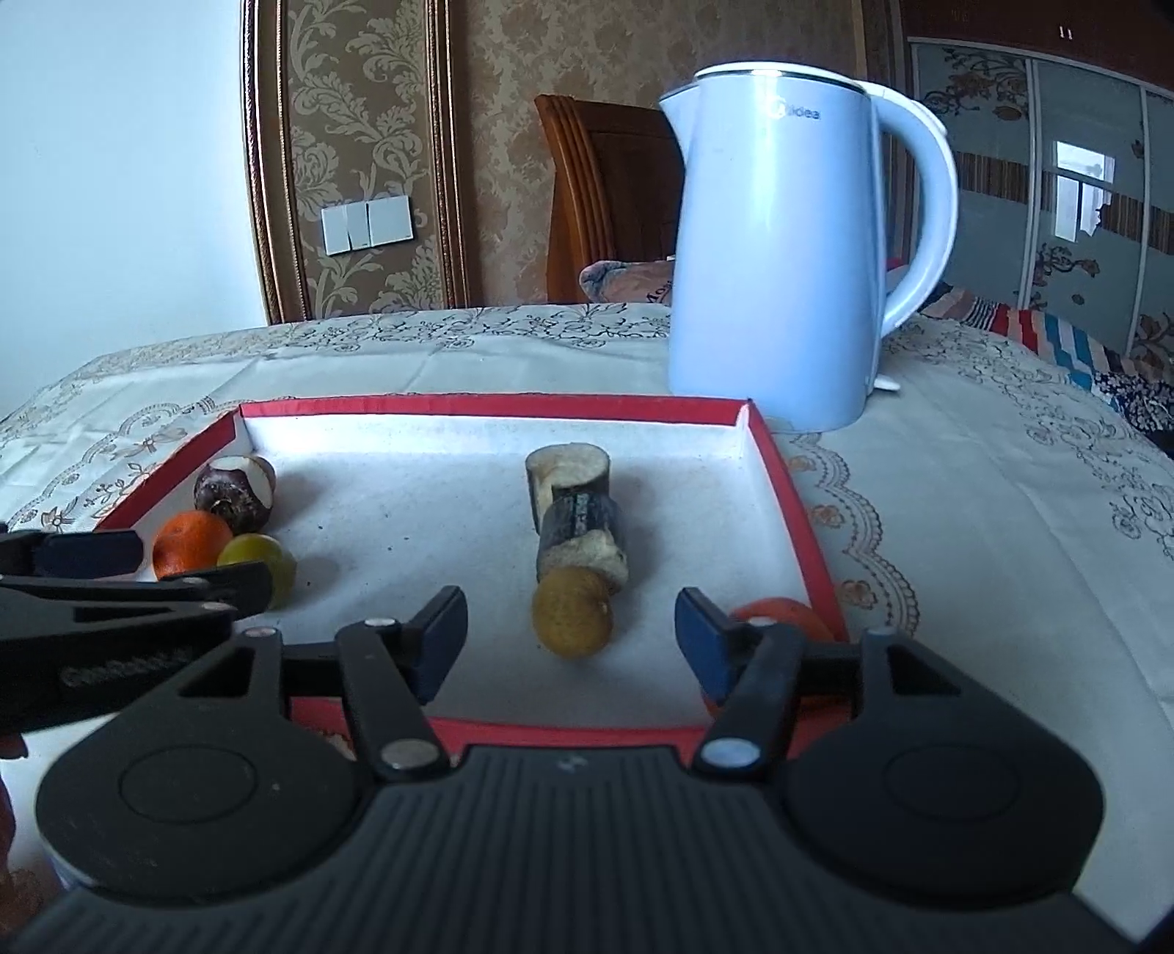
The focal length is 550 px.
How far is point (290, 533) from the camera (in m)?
0.25
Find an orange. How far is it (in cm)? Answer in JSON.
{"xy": [189, 544], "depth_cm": 19.4}
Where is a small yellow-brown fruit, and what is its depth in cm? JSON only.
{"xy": [569, 610], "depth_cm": 17.1}
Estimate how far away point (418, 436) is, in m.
0.30
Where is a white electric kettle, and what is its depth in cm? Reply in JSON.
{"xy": [784, 312], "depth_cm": 30.6}
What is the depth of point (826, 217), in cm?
27.8
